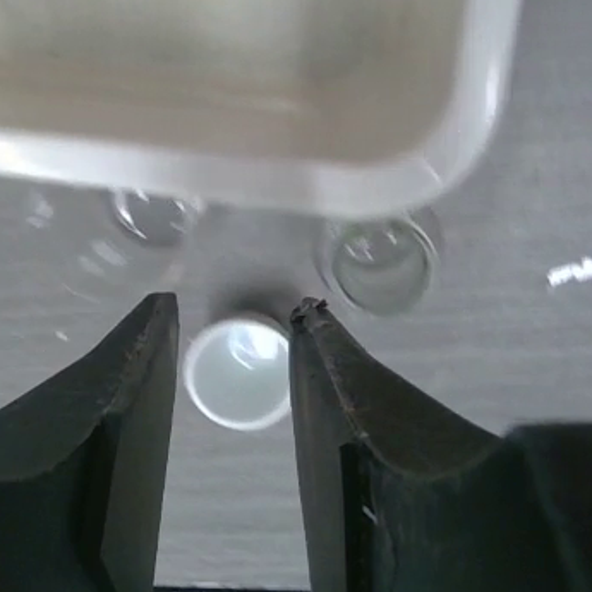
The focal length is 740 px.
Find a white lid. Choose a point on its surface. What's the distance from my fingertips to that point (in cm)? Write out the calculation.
Where the fingertips would meet: pixel (228, 314), depth ≈ 14.9 cm
White lid: pixel (234, 368), depth ≈ 29.6 cm
Forward = object depth - fingertip depth = 29.6 - 14.9 = 14.7 cm
Right of the fingertips ≈ -0.1 cm
Down from the fingertips ≈ 3.9 cm
Straight-line distance = √(forward² + right² + down²) = √(14.7² + (-0.1)² + 3.9²) = 15.2 cm
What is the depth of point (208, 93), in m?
0.310
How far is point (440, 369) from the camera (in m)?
0.321
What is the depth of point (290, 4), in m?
0.299
